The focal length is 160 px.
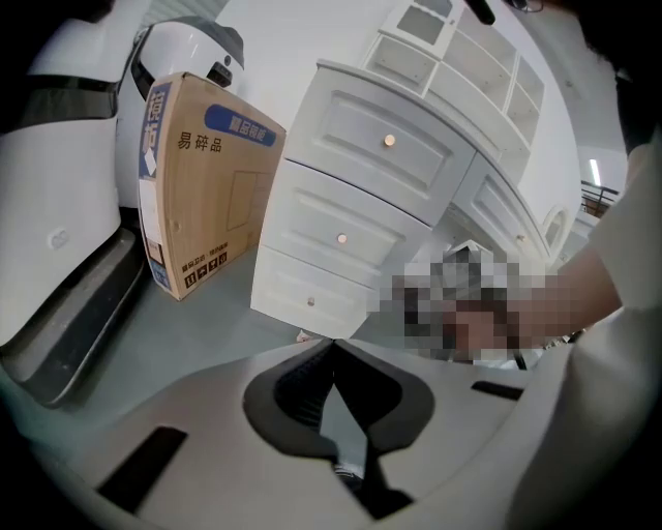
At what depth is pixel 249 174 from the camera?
1.781ft

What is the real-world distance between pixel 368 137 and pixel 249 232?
71.8cm

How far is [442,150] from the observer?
0.789ft

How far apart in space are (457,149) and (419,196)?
0.460 feet

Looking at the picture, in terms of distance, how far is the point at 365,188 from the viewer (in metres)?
0.305

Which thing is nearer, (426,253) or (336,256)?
(336,256)

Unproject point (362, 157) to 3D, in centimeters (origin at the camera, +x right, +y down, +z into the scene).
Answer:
(6.3, -21.6, 27.4)

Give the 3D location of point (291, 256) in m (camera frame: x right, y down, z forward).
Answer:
(-0.104, -0.025, 0.402)

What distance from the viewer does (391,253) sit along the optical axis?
14.61 inches

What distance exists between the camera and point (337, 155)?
27.6 centimetres

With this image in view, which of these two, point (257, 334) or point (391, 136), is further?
point (257, 334)

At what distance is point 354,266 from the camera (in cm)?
40.0

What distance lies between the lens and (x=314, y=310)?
497 millimetres

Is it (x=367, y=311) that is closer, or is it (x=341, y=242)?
(x=341, y=242)

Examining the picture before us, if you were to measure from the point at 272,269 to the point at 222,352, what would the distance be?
0.299 meters

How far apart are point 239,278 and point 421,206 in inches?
27.89

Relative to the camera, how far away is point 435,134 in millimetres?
226

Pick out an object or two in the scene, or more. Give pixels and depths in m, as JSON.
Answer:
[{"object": "brown cardboard box", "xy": [202, 197], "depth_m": 0.376}]
